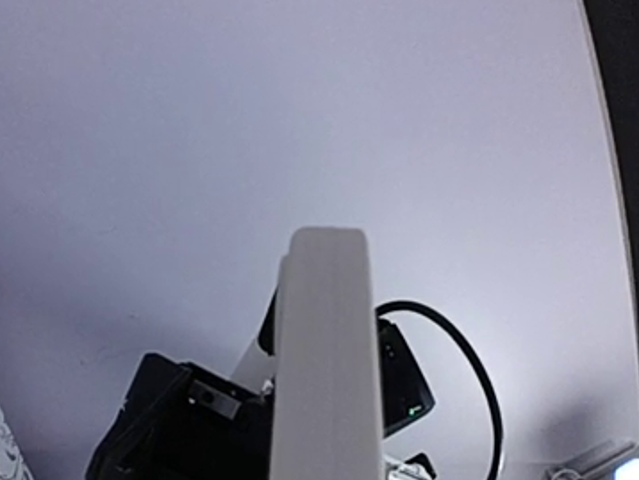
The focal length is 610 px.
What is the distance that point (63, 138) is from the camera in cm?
67.1

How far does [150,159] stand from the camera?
27.62 inches

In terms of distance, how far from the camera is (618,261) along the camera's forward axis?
2.952ft

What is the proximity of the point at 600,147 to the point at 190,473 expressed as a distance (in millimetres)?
822

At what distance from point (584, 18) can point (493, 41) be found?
0.592 feet

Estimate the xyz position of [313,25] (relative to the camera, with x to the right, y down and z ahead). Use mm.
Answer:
(-8, -268, 731)

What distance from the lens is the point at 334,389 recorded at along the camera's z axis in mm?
74

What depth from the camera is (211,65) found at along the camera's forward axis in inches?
27.80

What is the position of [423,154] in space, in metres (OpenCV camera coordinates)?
(0.137, -0.113, 0.789)

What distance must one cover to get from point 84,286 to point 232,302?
0.184 m

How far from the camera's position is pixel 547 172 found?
844 mm

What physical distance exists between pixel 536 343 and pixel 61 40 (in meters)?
0.779

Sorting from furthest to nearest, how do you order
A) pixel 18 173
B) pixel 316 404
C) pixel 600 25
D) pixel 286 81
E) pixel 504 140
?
1. pixel 600 25
2. pixel 504 140
3. pixel 286 81
4. pixel 18 173
5. pixel 316 404

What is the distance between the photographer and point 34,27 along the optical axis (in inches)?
25.40

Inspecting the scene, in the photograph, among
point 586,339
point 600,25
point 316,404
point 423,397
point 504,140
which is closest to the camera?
point 316,404

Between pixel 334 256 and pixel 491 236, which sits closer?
pixel 334 256

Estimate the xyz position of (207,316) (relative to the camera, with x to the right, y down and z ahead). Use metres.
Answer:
(-0.138, 0.095, 0.744)

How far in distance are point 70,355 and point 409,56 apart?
22.73 inches

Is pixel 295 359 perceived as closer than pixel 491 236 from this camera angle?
Yes

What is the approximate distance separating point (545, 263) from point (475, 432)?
0.903ft

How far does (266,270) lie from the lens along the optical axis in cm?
75.5

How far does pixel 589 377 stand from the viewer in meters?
0.912

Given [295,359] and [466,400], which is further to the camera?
[466,400]
